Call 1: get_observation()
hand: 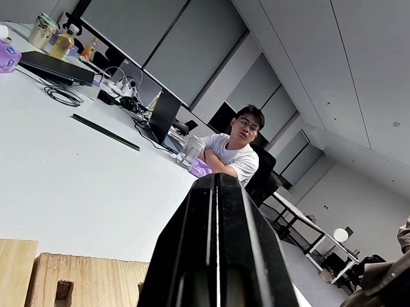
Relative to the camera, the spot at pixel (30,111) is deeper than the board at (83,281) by 24.2 cm.
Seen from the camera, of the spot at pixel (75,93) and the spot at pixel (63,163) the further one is the spot at pixel (75,93).
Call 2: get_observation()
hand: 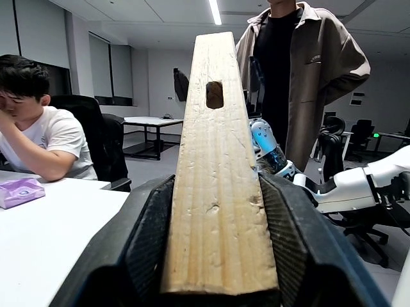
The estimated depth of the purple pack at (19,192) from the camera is 64.1 cm.
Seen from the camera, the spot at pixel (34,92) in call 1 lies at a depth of 53.5 cm.
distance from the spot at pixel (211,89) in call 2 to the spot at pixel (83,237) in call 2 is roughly 57.6 cm
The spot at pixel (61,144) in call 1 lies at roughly 42.5 cm from the camera.
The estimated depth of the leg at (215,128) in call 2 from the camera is 10.3 cm.
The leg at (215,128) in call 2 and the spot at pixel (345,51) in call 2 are 95.3 cm apart.
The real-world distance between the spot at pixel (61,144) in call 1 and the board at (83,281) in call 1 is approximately 33.9 cm.
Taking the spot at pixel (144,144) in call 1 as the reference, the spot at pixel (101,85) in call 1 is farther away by 36.2 cm.
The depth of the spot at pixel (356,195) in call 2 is 33.7 cm.
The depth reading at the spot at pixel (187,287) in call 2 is 6.1 cm.
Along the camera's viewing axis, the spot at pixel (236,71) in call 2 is 12.8 cm out.
